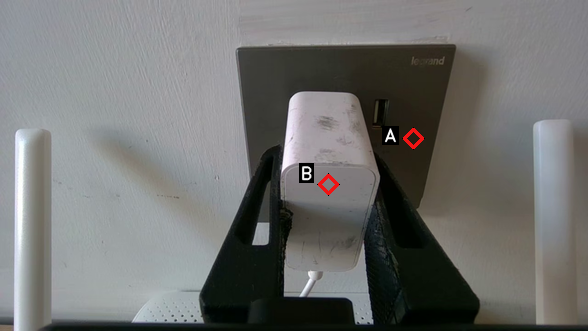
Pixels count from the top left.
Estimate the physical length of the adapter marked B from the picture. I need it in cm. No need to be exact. 7 centimetres
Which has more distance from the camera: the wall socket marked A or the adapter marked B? the wall socket
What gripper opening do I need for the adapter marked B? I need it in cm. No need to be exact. 3 centimetres
